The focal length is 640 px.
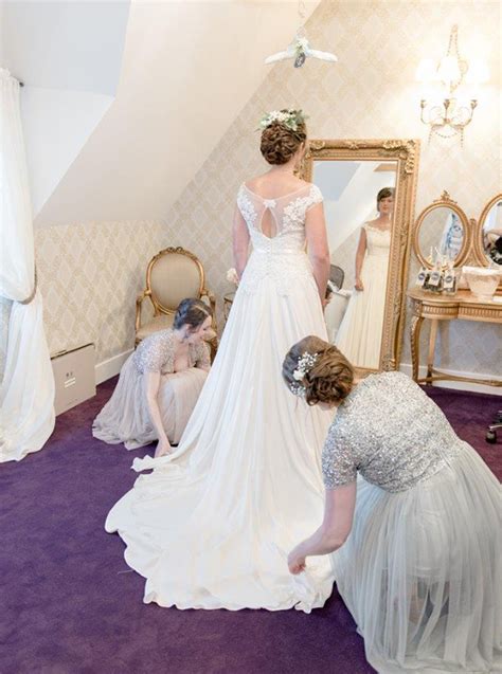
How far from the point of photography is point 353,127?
183 inches

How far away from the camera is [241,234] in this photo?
9.69 feet

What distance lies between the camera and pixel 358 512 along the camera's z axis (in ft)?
6.81

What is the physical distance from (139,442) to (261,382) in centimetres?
116

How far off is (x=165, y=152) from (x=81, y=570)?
301 cm

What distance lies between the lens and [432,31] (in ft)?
14.2

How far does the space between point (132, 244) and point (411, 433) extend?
11.6 ft

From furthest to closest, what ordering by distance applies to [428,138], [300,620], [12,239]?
[428,138] > [12,239] > [300,620]

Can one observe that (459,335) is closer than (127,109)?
No

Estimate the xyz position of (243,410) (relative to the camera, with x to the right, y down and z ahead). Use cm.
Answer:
(-3, 31, 274)

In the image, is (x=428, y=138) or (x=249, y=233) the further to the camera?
(x=428, y=138)

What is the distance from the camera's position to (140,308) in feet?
15.7

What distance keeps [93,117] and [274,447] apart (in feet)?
7.05

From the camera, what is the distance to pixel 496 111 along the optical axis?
428cm

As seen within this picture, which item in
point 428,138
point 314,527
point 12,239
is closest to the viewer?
point 314,527

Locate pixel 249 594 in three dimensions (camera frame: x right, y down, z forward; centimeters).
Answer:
(-1, 92, 228)

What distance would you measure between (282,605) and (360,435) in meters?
0.81

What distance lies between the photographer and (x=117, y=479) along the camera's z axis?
10.5ft

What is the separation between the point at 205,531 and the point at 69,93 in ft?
8.20

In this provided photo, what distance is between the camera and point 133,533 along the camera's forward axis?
263 centimetres

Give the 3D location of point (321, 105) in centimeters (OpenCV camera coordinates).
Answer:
(52, -172, 470)

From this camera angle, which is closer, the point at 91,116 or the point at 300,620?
the point at 300,620

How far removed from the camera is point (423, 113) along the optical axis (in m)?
4.41
